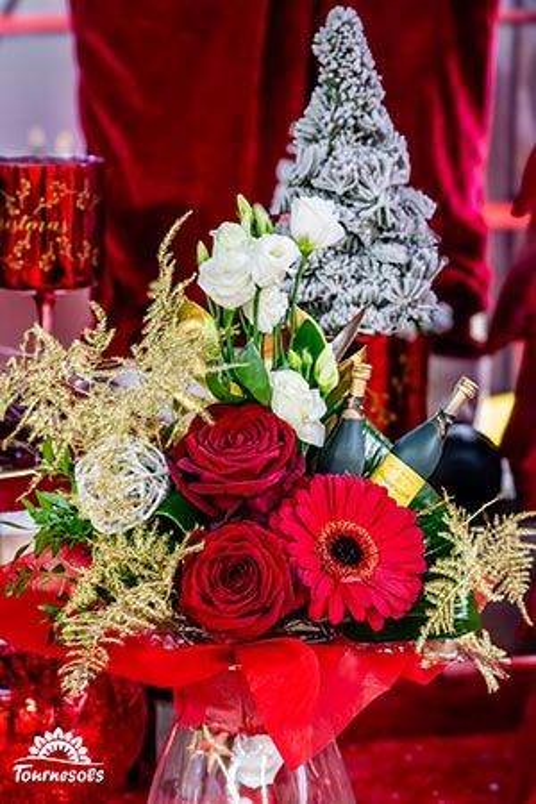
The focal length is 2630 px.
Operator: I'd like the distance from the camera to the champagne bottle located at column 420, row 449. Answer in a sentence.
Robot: Along the camera's viewing axis, the champagne bottle located at column 420, row 449 is 185 cm out.
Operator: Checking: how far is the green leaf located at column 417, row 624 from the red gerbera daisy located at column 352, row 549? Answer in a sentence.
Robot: The segment joining the green leaf located at column 417, row 624 and the red gerbera daisy located at column 352, row 549 has a length of 8 cm.
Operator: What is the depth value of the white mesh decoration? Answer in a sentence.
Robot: The distance from the camera to the white mesh decoration comes out to 173 cm.
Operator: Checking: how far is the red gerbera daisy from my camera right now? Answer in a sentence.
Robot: The scene depth at the red gerbera daisy is 175 cm.
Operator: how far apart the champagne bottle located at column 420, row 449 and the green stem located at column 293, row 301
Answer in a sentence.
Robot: Measured point to point, the champagne bottle located at column 420, row 449 and the green stem located at column 293, row 301 are 14 cm apart.
